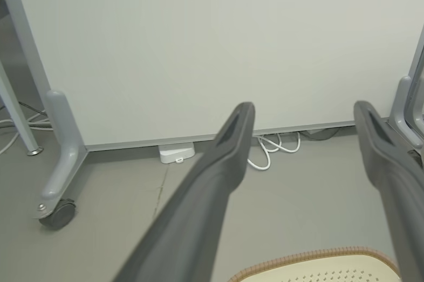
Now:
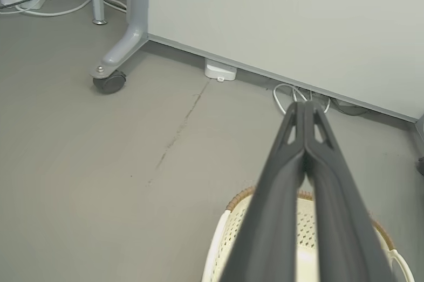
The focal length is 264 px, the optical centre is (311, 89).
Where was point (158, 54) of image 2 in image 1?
[106, 161]
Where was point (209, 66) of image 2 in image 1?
[163, 152]
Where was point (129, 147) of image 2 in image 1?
[99, 279]
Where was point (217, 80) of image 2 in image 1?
[176, 162]
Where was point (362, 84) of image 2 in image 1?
[321, 107]
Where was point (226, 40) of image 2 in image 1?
[169, 120]
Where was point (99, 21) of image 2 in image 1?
[33, 151]
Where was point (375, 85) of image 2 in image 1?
[334, 103]
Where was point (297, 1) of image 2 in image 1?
[222, 57]
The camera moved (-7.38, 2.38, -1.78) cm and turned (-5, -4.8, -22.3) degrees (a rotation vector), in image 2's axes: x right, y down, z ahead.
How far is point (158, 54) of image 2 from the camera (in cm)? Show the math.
In image 1: (106, 161)
Lens distortion: too large to triangulate
Depth ≈ 79.5 cm
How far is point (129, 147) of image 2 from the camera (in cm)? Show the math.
In image 1: (99, 279)
Lens distortion: too large to triangulate
Depth ≈ 55.1 cm
